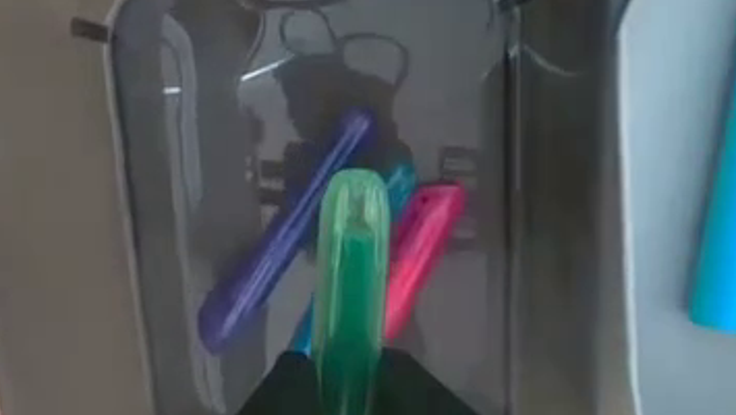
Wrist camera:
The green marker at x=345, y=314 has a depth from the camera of 0.098 meters.
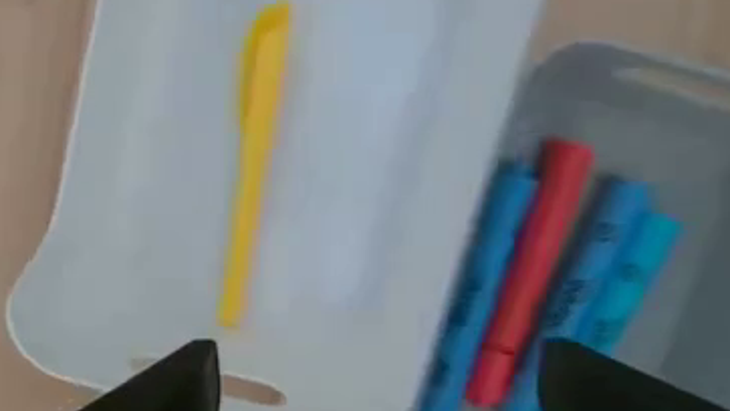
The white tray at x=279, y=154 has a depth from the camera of 0.277 meters.
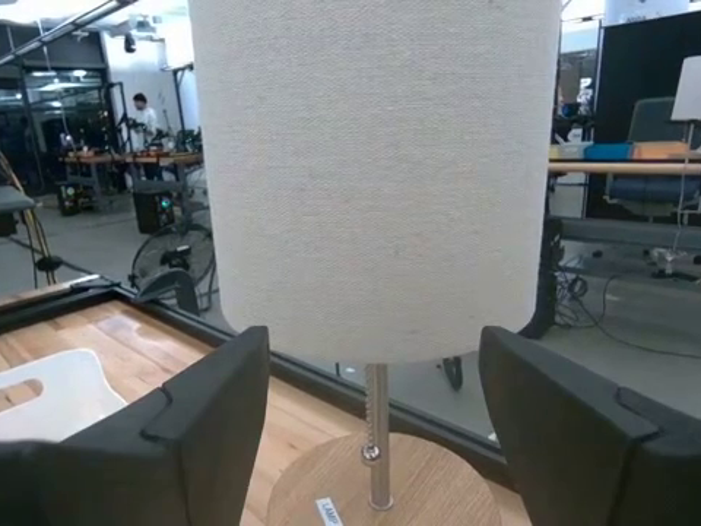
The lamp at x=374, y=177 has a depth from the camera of 0.179 meters.
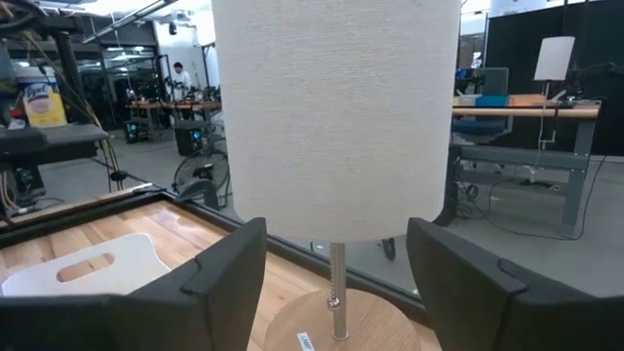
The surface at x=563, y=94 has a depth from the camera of 1.909 meters.
